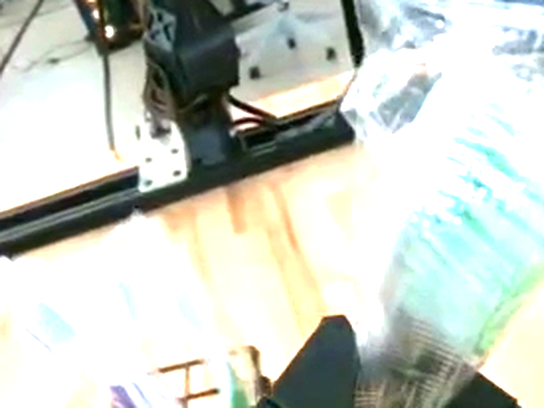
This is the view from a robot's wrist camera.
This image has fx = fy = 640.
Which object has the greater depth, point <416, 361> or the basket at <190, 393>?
the basket at <190, 393>
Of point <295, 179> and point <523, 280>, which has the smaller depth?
point <523, 280>
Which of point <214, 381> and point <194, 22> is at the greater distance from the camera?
point <194, 22>
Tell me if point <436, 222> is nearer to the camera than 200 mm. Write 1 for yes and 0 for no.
1
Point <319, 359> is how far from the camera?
88 mm
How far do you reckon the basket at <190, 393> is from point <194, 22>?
316 mm
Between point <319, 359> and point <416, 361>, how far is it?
14 mm
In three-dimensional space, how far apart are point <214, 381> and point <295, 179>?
274 mm
